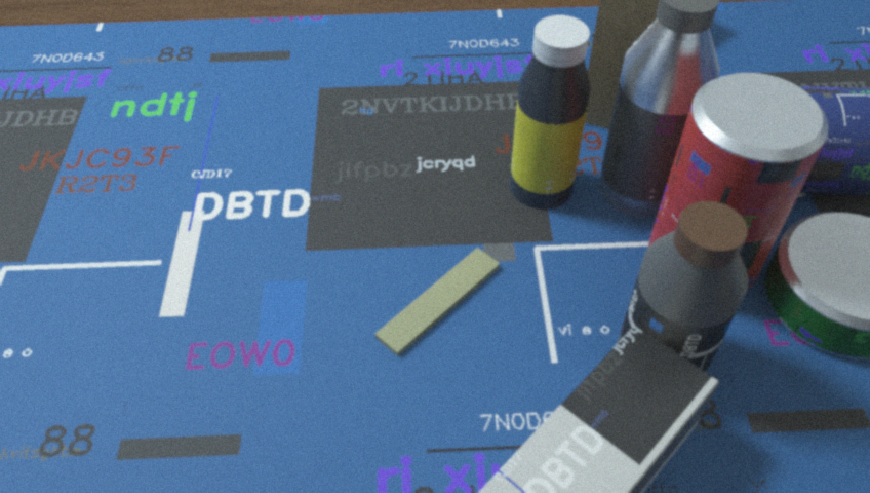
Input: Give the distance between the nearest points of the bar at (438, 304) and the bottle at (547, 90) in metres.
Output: 0.051 metres
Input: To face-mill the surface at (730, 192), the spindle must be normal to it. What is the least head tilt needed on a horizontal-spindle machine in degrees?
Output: 0 deg
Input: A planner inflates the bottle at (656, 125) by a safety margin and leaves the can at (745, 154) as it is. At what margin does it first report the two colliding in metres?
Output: 0.009 metres
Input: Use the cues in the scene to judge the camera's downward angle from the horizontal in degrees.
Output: 50 deg
